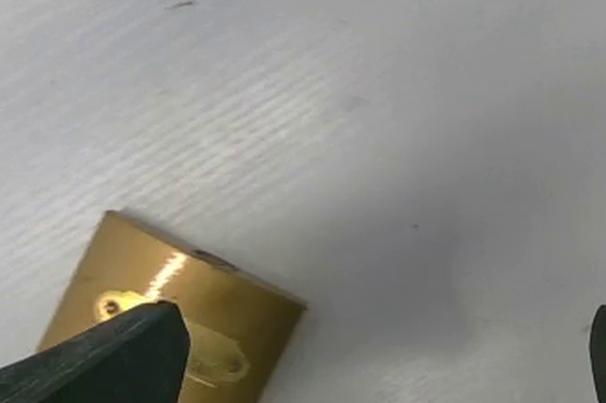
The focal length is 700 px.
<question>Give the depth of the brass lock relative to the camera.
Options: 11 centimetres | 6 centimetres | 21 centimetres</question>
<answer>21 centimetres</answer>
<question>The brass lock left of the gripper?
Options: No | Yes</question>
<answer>Yes</answer>
